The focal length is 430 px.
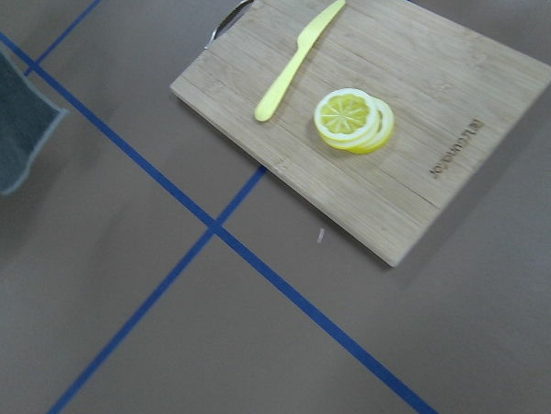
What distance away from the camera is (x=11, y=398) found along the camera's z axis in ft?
1.427

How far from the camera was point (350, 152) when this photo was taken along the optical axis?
412 mm

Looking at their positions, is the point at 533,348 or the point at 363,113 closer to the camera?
the point at 533,348

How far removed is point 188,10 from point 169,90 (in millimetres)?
126

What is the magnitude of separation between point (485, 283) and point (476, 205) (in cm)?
6.9

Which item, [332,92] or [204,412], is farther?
[332,92]

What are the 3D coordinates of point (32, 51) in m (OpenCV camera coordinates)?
(-0.359, -0.231, 0.629)

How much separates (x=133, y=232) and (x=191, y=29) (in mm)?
277

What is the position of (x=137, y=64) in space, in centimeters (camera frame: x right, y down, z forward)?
(-18.1, -18.6, 55.8)

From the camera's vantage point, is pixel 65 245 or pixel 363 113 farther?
pixel 65 245

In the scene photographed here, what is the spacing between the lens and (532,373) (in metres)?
0.322

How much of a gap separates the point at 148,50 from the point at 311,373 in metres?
0.448

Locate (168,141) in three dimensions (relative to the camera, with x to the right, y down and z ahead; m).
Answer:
(-0.125, -0.077, 0.499)

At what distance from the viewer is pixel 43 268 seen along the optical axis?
0.482 meters

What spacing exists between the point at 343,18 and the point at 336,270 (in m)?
0.282

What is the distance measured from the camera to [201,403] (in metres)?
0.382

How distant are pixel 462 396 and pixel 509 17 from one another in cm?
37.1

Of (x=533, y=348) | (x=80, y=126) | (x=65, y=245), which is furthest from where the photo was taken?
(x=80, y=126)

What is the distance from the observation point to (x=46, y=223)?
50.4 centimetres

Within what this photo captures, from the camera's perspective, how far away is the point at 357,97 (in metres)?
0.410

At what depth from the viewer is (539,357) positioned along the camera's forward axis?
32.4 centimetres

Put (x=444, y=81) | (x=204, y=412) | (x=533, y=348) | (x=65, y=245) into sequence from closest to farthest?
(x=533, y=348), (x=204, y=412), (x=444, y=81), (x=65, y=245)

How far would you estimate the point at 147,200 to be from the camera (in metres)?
0.477
